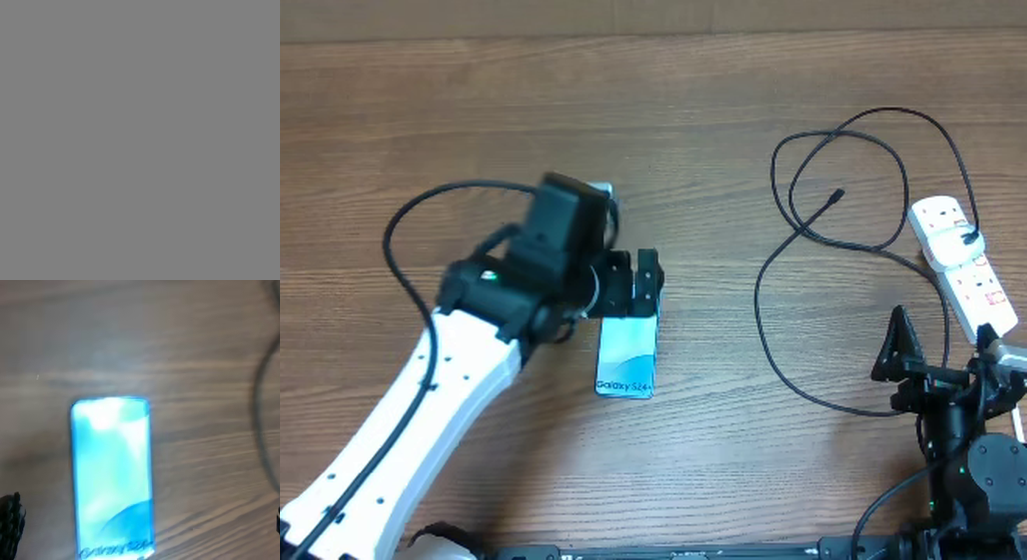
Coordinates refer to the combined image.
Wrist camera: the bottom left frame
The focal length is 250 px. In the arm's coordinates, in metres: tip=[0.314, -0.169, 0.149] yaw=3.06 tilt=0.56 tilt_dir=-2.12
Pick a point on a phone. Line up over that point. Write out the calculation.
Phone: pixel (112, 475)
Going straight down, the gripper lands at: (99, 460)
Offset right in the picture ~ 0.013 m
Offset up in the picture ~ -0.014 m
Picture right, in the arm's axes = (cos(yaw), sin(yaw)) = (cos(3.06), sin(3.06)) = (-0.997, 0.082)
Picture up, in the arm's axes = (-sin(yaw), cos(yaw)) = (-0.082, -0.997)
Move = offset right * picture right + offset up * picture up = 0.013 * (-0.997, 0.082) + (-0.014) * (-0.082, -0.997) = (-0.012, 0.015) m
Target = tip + move = (0.314, -0.169) + (-0.012, 0.015) = (0.302, -0.154) m
Length of the move = sqrt((-0.012)**2 + 0.015**2) = 0.019 m
Lined up to begin with (within 0.02 m)? 0.019 < 0.02, so yes
